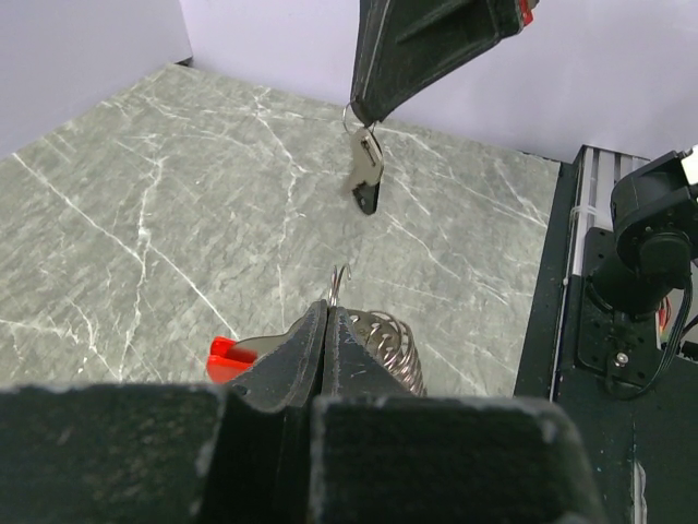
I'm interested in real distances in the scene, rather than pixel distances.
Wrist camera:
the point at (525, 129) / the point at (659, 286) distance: 35.9 cm
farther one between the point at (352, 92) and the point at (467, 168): the point at (467, 168)
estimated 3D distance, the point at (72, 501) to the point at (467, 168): 61.5 cm
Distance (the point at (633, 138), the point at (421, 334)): 46.0 cm
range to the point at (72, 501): 2.9 cm
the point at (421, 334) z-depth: 41.5 cm
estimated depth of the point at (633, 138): 60.4 cm
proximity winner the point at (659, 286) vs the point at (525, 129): the point at (659, 286)
